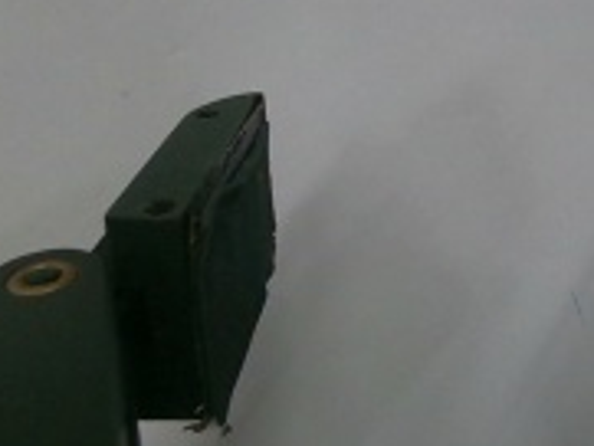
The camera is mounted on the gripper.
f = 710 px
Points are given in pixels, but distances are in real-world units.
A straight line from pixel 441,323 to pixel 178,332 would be six centimetres long.
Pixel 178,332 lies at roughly eight centimetres from the camera.
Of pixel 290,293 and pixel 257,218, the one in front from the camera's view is pixel 257,218.
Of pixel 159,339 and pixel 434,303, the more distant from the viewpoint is pixel 434,303.
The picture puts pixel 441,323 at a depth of thirteen centimetres.
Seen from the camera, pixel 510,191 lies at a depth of fourteen centimetres.
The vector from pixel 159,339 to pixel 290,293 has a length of five centimetres.
